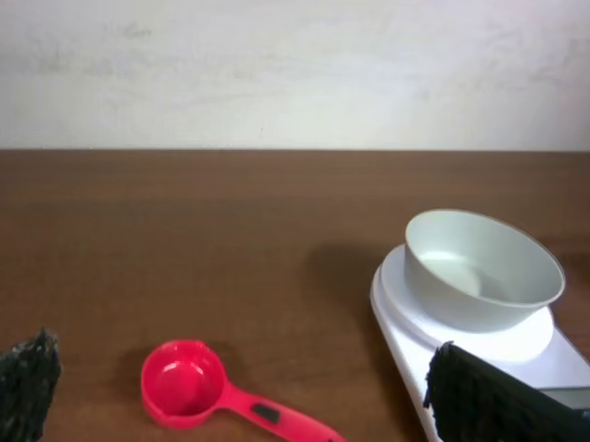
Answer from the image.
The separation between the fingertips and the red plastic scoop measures 22.0 centimetres.
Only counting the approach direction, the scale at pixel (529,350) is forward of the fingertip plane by 16.6 centimetres.
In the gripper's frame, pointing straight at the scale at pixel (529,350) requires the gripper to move down.
